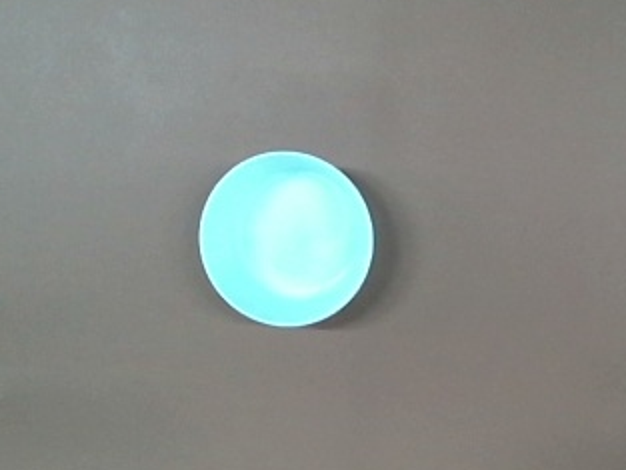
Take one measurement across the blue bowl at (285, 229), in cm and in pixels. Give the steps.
Actual size ~ 12.2 cm
Opposite edges: (224, 176), (349, 301)
Size in the image = sqrt((349 - 224)**2 + (301 - 176)**2) = 177 px
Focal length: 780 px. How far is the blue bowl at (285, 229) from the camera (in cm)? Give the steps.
Distance = focal length * actual size / size in the image = 780 * 12.2 / 177 = 53.8 cm
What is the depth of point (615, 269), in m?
0.56
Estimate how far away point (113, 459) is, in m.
0.59
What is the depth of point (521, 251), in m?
0.56
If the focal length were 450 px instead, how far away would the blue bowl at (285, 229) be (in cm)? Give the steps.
Distance = focal length * actual size / size in the image = 450 * 12.2 / 177 = 31.0 cm
